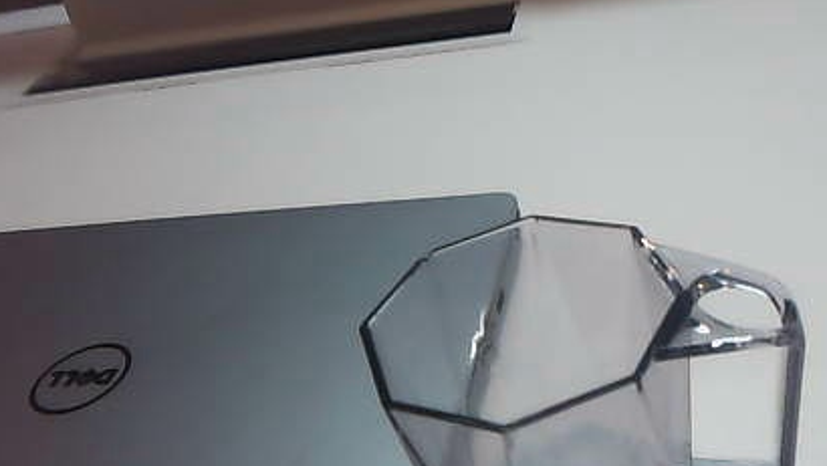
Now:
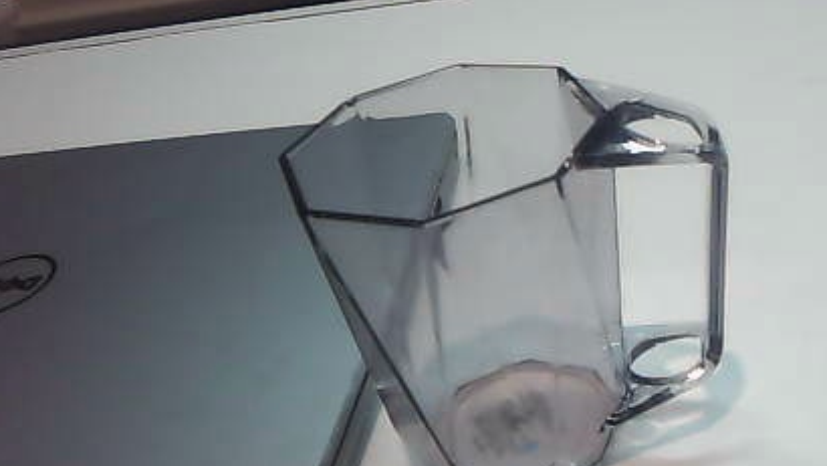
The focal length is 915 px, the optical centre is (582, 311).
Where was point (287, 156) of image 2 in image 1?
[368, 324]
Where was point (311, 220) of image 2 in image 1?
[395, 413]
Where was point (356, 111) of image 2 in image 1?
[431, 265]
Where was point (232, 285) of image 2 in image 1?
[302, 388]
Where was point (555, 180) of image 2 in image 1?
[635, 380]
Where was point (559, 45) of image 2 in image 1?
[617, 104]
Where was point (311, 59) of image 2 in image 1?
[371, 112]
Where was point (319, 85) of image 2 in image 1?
[379, 144]
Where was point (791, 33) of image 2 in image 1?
out of view
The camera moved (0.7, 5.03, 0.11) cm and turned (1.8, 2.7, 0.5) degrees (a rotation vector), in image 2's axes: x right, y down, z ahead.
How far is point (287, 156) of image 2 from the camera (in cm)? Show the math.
Match in image 1: (368, 324)
Lens distortion: small
With the camera's turn undone = (368, 324) rotated by (-1.8, -2.7, -0.5) degrees = (322, 355)
Parallax in y = 355 - 156 = 199 px
Pixels from centre = 355 - 311 = 44 px
Depth = (focal length * move down - pixels from centre * move ahead) / parallax = (915 * 5.03 - 44 * 0.11) / 199 = (4602.45 - 4.84) / 199 = 4597.61 / 199 = 23.1 cm
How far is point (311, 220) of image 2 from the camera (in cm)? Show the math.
Match in image 1: (395, 413)
Lens distortion: small
With the camera's turn undone = (395, 413) rotated by (-1.8, -2.7, -0.5) degrees = (350, 445)
Parallax in y = 445 - 220 = 225 px
Pixels from centre = 445 - 311 = 134 px
Depth = (focal length * move down - pixels from centre * move ahead) / parallax = (915 * 5.03 - 134 * 0.11) / 225 = (4602.45 - 14.74) / 225 = 4587.71 / 225 = 20.4 cm
